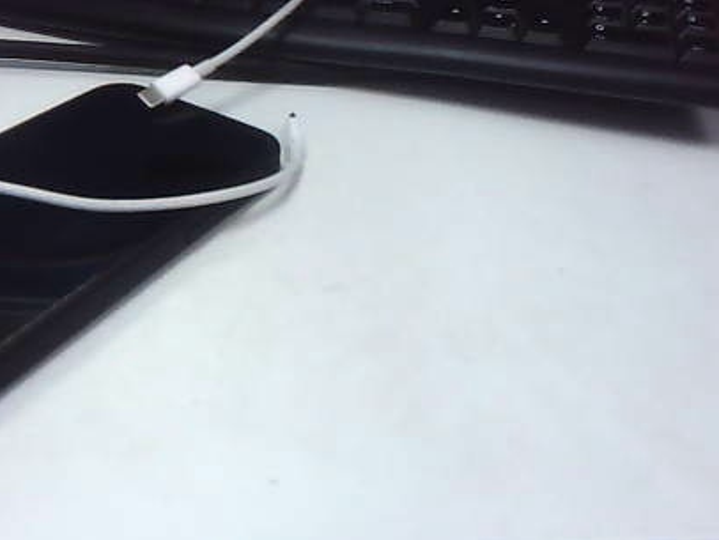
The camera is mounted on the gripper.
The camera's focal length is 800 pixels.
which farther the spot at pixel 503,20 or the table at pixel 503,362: the spot at pixel 503,20
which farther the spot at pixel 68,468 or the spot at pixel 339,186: the spot at pixel 339,186
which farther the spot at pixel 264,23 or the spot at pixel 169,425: the spot at pixel 264,23
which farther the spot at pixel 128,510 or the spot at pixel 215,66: the spot at pixel 215,66
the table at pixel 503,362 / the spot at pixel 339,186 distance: 0.10 metres
